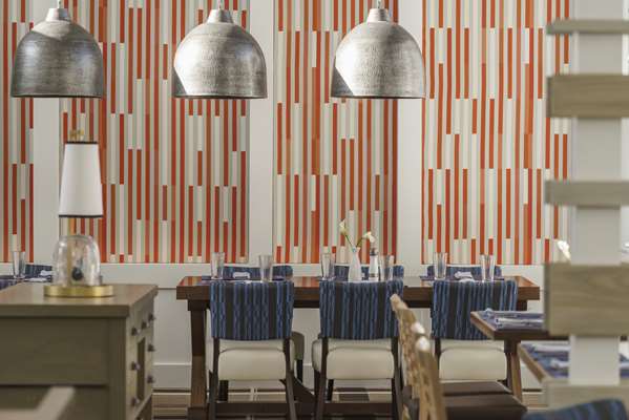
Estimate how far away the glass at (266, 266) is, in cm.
1180.0
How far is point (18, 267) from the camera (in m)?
12.209
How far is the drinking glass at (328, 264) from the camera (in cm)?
1215.0
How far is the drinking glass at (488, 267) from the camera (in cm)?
1180.0
